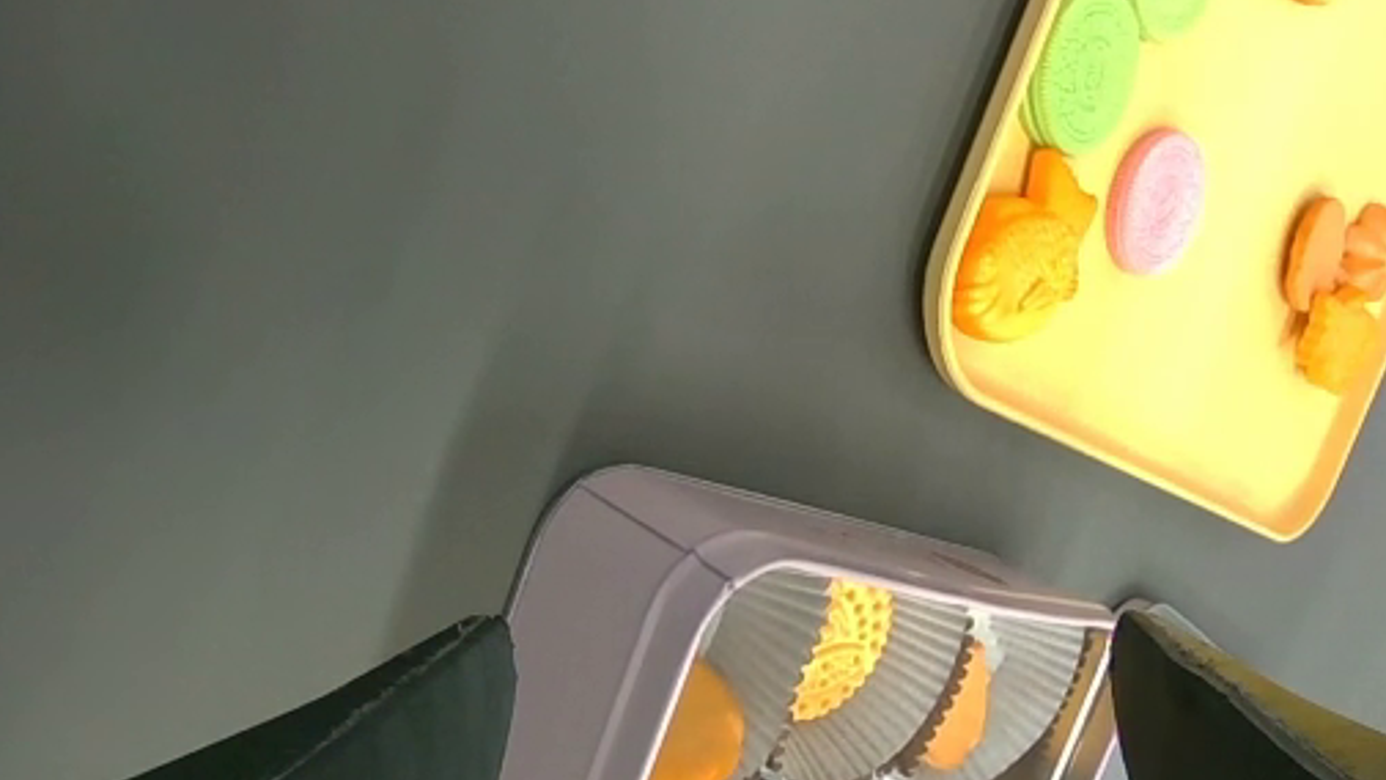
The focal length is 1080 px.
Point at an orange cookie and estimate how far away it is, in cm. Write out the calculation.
Pixel: (1340, 336)
Edges: (1319, 386), (1357, 292)
Apparent span = √((1357 - 1319)² + (386 - 292)²) = 101 px
Actual span ≈ 4.0 cm
Depth = focal length · actual span / apparent span = 1080 · 4.0 / 101 = 42.8 cm
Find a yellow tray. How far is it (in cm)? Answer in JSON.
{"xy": [1351, 100], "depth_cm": 40.5}
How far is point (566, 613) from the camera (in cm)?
21.7
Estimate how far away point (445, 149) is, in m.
0.192
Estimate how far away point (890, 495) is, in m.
0.307
